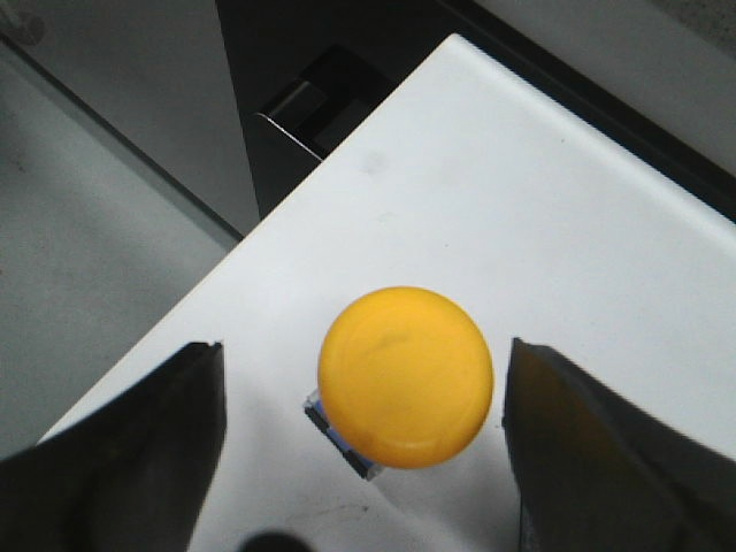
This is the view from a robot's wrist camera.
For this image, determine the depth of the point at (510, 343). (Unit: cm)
19.8 cm

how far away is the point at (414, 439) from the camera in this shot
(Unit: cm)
11.4 cm

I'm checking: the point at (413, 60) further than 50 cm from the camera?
No

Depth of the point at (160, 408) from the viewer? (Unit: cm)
8.8 cm

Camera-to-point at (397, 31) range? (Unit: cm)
28.5 cm

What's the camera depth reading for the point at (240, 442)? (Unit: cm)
17.8 cm

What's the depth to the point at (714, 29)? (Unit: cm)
17.9 cm

